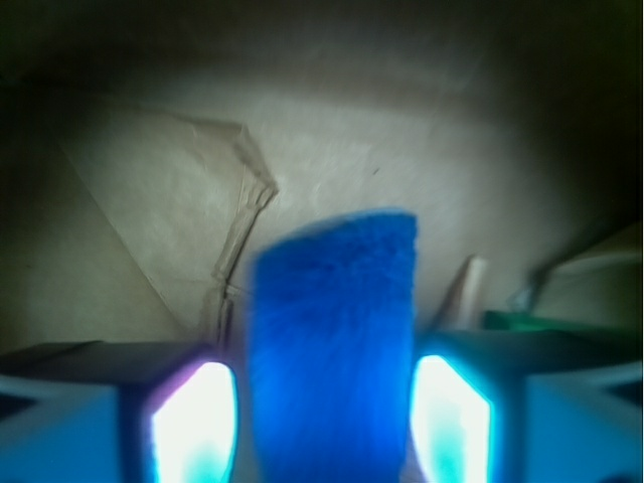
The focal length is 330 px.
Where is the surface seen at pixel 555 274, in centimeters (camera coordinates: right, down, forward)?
(9.4, 1.0, 11.9)

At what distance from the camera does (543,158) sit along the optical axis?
11.7 cm

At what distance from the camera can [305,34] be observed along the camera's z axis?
110mm

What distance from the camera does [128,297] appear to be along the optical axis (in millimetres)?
114

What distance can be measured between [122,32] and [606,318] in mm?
207

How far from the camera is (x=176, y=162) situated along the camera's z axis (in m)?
0.113

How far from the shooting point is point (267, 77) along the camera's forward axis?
4.47 inches

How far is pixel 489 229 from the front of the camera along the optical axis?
11.8 cm

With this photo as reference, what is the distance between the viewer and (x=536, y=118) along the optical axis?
0.382 feet

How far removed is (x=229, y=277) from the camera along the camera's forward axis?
0.377 ft

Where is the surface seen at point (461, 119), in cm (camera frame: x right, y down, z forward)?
(5.6, -4.5, 11.6)

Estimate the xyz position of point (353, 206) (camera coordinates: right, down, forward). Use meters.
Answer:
(0.017, -0.014, 0.116)

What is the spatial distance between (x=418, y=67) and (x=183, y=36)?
0.082m

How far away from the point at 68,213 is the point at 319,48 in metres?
0.105

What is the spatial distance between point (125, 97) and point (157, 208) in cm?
4.1

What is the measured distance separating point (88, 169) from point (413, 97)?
11.7 centimetres

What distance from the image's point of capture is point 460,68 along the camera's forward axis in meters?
0.113

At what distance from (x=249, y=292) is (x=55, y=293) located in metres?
0.070
